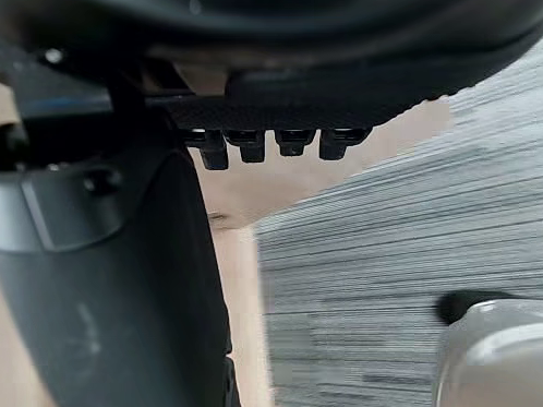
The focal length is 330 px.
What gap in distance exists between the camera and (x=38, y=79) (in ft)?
0.17

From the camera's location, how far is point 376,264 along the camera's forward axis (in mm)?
593

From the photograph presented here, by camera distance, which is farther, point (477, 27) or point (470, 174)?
point (470, 174)

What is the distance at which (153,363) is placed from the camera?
0.06 metres

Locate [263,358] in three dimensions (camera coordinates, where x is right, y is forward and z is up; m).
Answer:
(-0.018, 0.684, -0.331)

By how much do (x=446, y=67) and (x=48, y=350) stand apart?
8.6 centimetres

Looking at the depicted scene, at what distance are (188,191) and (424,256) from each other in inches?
22.33

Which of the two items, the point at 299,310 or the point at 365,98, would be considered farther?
the point at 299,310

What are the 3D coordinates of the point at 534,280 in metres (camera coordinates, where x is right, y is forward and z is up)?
(0.382, 0.460, -0.112)

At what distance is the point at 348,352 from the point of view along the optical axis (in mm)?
598

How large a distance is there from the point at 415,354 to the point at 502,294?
166mm

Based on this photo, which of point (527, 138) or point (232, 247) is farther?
point (232, 247)

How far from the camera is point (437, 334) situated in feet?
1.71

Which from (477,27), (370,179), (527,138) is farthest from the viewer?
(370,179)

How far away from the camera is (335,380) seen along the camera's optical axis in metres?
0.60

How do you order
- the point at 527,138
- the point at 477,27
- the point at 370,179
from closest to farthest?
the point at 477,27 < the point at 527,138 < the point at 370,179

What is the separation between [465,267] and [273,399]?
46.5cm

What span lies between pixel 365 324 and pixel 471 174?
314 mm

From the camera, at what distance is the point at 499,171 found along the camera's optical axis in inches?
20.02

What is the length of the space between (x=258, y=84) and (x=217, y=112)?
0.01 meters

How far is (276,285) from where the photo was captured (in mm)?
703

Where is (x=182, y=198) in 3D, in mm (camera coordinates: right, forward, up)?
(-16, 61, 1)

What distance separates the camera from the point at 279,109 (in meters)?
0.07
